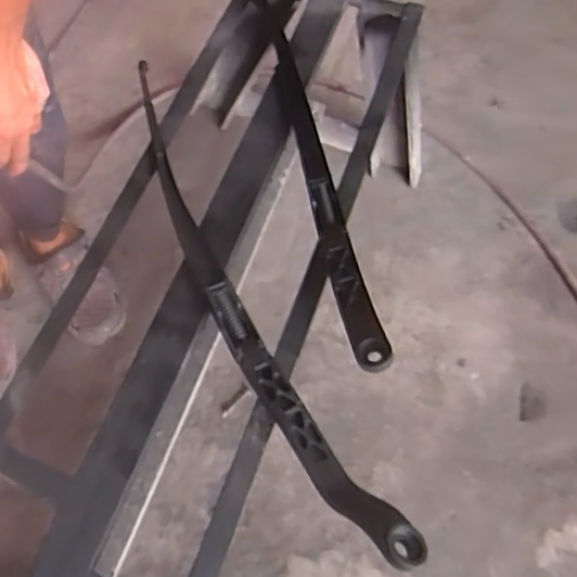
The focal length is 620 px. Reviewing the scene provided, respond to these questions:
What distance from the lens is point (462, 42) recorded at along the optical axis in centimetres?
139.0

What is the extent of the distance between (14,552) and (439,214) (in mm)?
896

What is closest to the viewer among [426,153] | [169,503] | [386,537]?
[386,537]

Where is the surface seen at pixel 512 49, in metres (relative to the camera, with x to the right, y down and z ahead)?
(0.464, -0.514, 1.402)

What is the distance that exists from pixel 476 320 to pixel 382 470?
0.291 metres

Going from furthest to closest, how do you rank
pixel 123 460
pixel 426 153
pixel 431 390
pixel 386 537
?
pixel 426 153
pixel 431 390
pixel 123 460
pixel 386 537

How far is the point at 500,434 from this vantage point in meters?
1.011

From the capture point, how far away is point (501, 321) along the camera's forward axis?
3.542 ft

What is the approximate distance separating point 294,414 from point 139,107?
76.4 cm

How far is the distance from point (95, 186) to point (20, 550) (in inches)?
27.58

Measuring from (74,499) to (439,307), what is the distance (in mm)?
691

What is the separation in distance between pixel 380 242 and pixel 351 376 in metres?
0.248

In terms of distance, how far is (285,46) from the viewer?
2.666 ft

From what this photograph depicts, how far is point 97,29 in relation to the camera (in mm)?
1231

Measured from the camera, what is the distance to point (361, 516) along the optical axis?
0.539 meters

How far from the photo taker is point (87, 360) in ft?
3.163

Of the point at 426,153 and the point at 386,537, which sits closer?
the point at 386,537

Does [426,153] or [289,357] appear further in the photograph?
[426,153]

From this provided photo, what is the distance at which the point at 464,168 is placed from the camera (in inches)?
47.51

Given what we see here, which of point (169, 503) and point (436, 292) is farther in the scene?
point (436, 292)

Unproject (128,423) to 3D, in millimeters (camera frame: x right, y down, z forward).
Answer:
(-162, 135, 608)

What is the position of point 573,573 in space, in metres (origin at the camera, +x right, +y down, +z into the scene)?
(0.365, 0.375, 0.934)

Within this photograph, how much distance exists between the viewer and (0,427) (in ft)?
1.914
